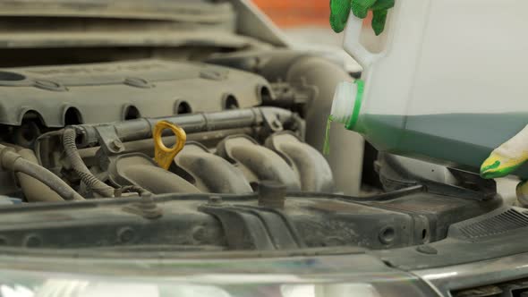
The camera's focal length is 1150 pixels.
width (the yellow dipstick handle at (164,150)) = 0.04 metres
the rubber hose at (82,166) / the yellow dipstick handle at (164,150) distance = 0.14 metres
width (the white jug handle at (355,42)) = 0.02 metres
